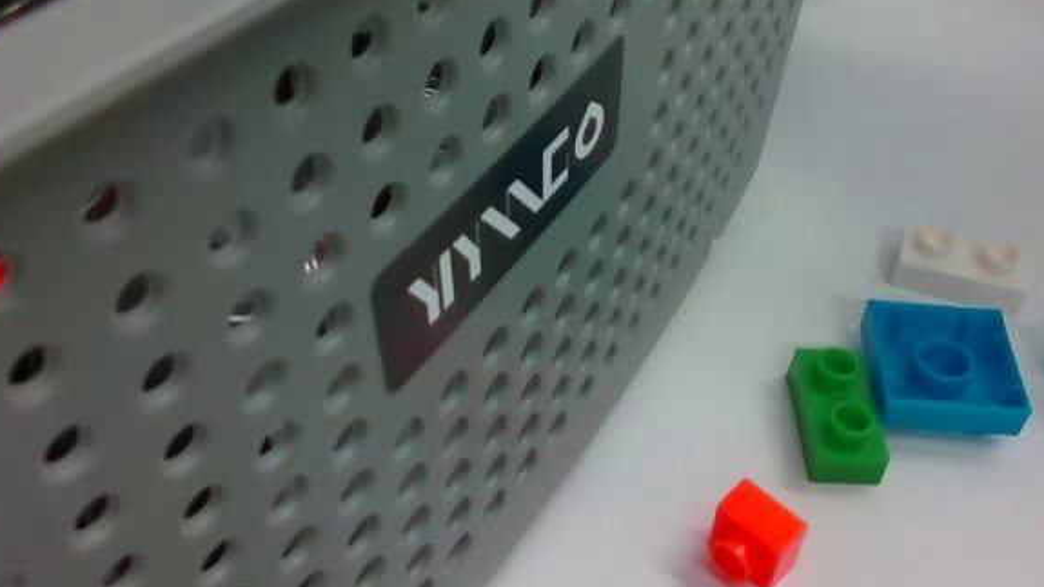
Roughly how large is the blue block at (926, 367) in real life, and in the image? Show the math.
Actual span: about 3.4 cm
Edge pixels: (866, 363), (1020, 374)
Span in pixels = sqrt((1020 - 866)^2 + (374 - 363)^2) = 154 px
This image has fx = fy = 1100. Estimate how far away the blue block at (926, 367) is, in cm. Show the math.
Depth = focal length * actual span / span in pixels = 1100 * 3.4 / 154 = 24.3 cm
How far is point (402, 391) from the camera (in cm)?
14.0
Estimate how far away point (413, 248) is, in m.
0.128
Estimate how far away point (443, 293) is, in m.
0.139
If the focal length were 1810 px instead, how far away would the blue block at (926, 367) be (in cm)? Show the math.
Depth = focal length * actual span / span in pixels = 1810 * 3.4 / 154 = 40.0 cm
